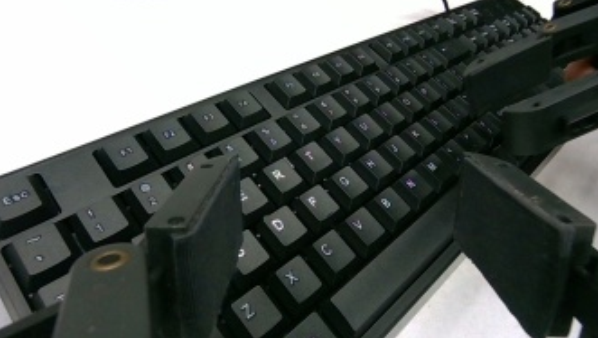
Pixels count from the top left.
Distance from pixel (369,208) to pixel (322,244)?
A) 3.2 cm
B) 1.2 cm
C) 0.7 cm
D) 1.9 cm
A)
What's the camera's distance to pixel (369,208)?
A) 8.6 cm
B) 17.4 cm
B)
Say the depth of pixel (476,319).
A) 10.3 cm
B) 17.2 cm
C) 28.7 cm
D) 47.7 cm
B)
